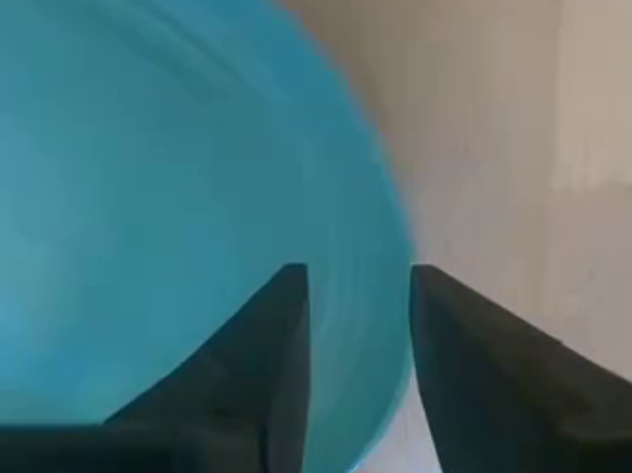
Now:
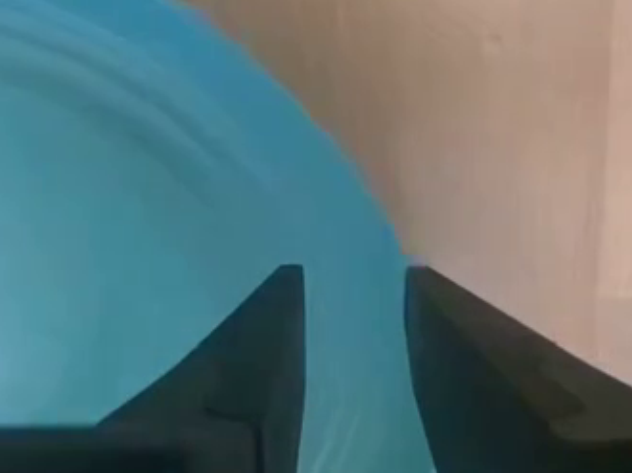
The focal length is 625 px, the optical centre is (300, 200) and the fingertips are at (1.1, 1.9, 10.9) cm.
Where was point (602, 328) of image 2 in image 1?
[556, 217]
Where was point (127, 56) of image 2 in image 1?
out of view
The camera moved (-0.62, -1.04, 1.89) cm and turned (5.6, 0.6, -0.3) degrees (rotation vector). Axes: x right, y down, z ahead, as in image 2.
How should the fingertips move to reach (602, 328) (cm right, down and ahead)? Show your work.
In image 1: (556, 217)
Lens distortion: small
Without the rotation = (556, 217) rotated by (-5.6, -0.6, 0.3) degrees = (550, 280)
Disparity in x = 550 - 602 = -52 px
Pixels from centre = 550 - 300 = 250 px
Depth = (focal length × move right - pixels from centre × move ahead) / disparity = (625 × (-0.62) - 250 × 1.89) / (-52) = (-387.5 - 472.5) / (-52) = -860 / (-52) = 16.5 cm
Right of the camera = (x - centre x) × depth / focal length = (602 - 300) × 16.5 / 625 = 8.0 cm
Down from the camera = (y - centre y) × depth / focal length = (328 - 200) × 16.5 / 625 = 3.4 cm
Offset = (right, down, depth) - fingertips = (8.0, 3.4, 16.5) - (1.1, 1.9, 10.9) = (6.9, 1.5, 5.6) cm
Is that point where the fingertips would close? no
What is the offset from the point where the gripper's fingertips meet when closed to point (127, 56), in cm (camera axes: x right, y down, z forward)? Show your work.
In image 1: out of view, so can't triangulate
Depth by eye ≈ 13.0 cm
Right of the camera = (x - centre x) × depth / focal length = (127 - 300) × 13.0 / 625 = -3.6 cm
Down from the camera = (y - centre y) × depth / focal length = (56 - 200) × 13.0 / 625 = -3.0 cm
Offset = (right, down, depth) - fingertips = (-3.6, -3.0, 13.0) - (1.1, 1.9, 10.9) = (-4.7, -4.9, 2.1) cm
Is that point where the fingertips would close? no
